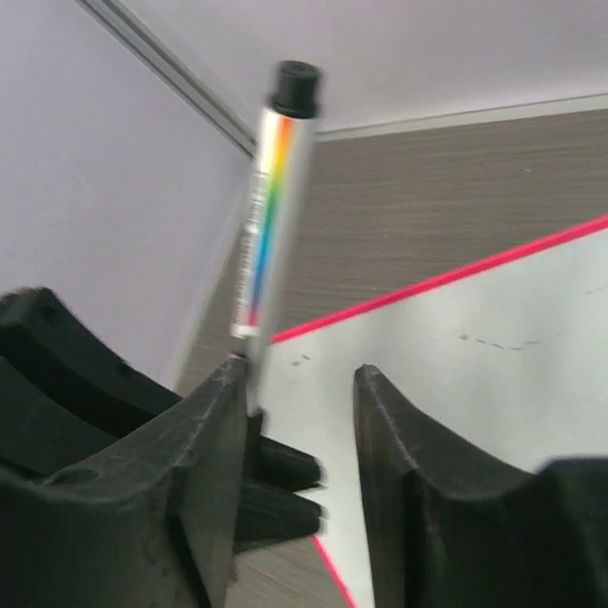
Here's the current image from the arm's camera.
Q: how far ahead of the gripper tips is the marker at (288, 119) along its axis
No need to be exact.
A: 0.01 metres.
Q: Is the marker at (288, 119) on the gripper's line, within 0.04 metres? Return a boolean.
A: False
